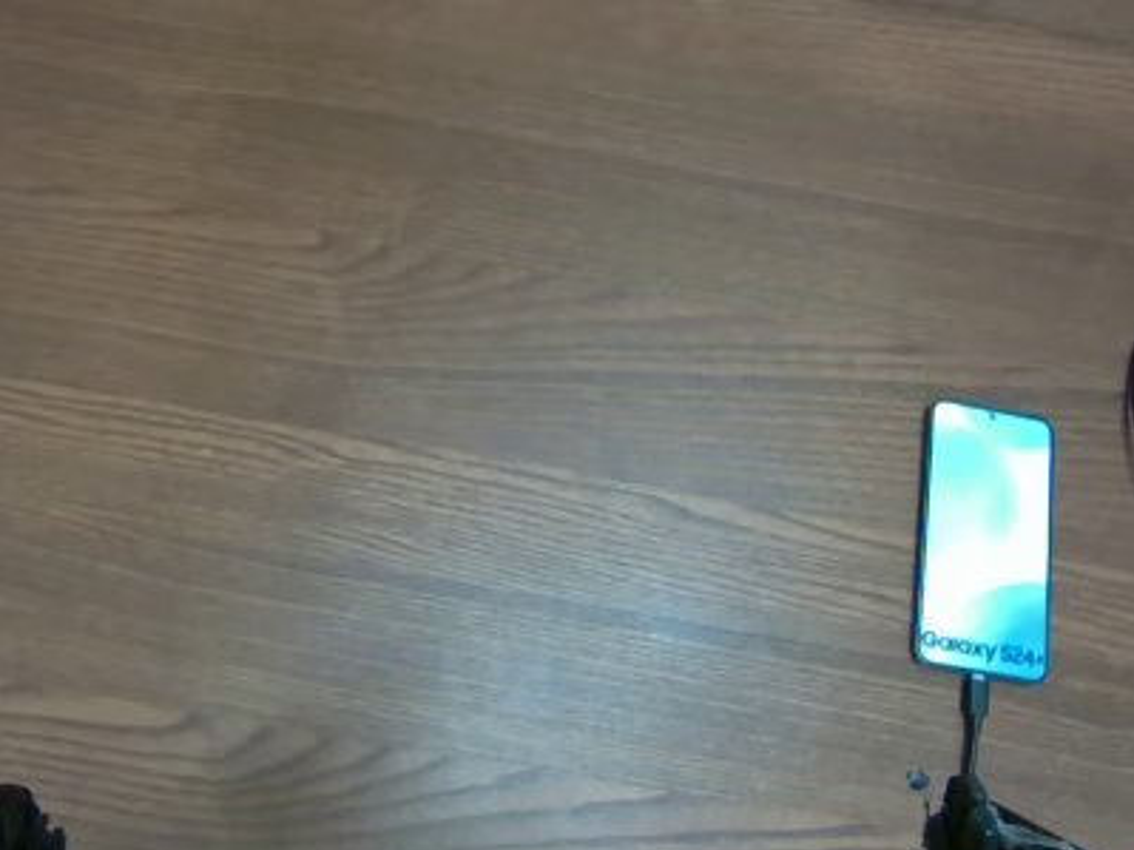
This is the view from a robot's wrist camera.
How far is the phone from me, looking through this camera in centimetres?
about 54.0 cm
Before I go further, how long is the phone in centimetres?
about 15.7 cm
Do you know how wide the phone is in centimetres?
about 7.7 cm
